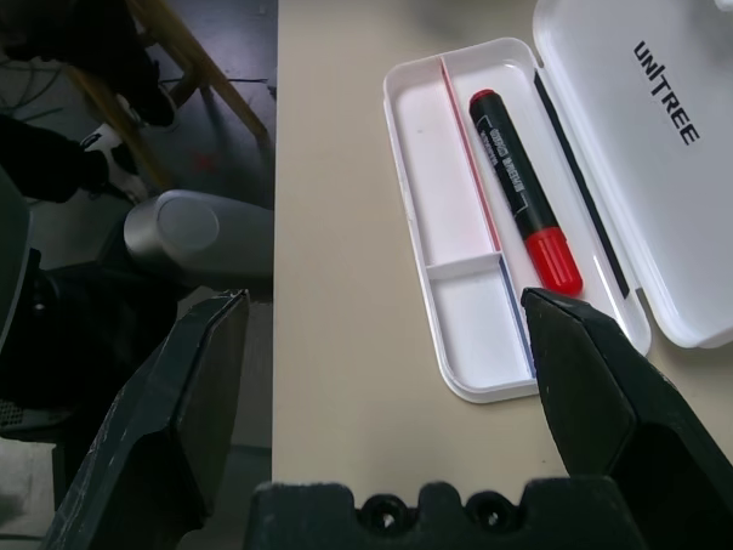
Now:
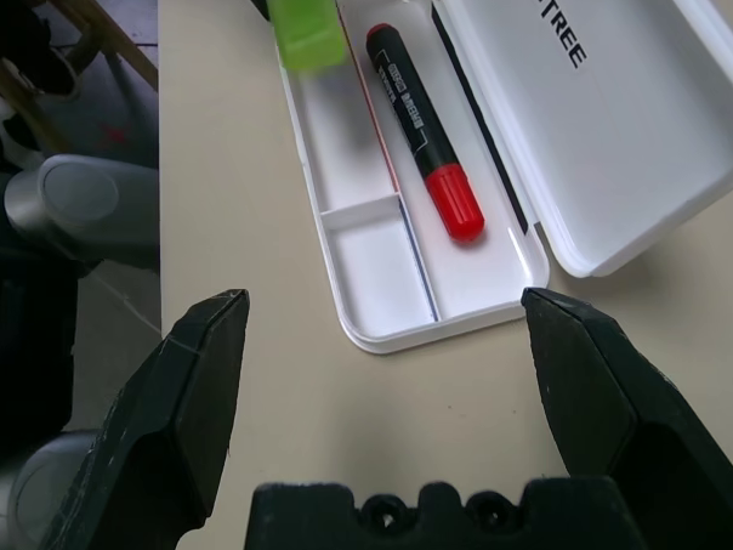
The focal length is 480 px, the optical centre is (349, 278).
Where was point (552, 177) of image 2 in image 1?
[657, 247]
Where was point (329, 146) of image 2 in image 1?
[433, 202]
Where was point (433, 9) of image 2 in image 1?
[537, 76]
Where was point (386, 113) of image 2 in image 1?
[488, 173]
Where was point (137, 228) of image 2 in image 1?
[235, 259]
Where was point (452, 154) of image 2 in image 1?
[551, 218]
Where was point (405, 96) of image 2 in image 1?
[507, 160]
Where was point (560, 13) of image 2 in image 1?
[671, 94]
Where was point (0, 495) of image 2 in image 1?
hidden
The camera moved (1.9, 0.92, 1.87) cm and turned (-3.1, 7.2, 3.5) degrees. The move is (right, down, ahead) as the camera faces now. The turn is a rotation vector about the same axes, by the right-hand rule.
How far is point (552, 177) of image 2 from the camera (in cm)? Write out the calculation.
Match in image 1: (657, 247)
Lens distortion: small
With the camera's turn undone = (657, 247) rotated by (3.1, -7.2, -3.5) degrees = (576, 208)
Shift in y = 208 − 177 = 31 px
Pixels from centre = 208 − 278 = -70 px
Depth = (focal length × move down − pixels from centre × move ahead) ÷ shift = (480 × 0.92 − (-70) × 1.87) ÷ 31 = (441.6 − (-130.9)) ÷ 31 = 572.5 ÷ 31 = 18.5 cm
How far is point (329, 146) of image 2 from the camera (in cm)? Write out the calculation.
Match in image 1: (433, 202)
Lens distortion: small
With the camera's turn undone = (433, 202) rotated by (3.1, -7.2, -3.5) degrees = (367, 173)
Shift in x = 367 − 329 = 38 px
Pixels from centre = 367 − 349 = 18 px
Depth = (focal length × move right − pixels from centre × move ahead) ÷ shift = (480 × 1.9 − 18 × 1.87) ÷ 38 = (912 − 33.66) ÷ 38 = 878.34 ÷ 38 = 23.1 cm
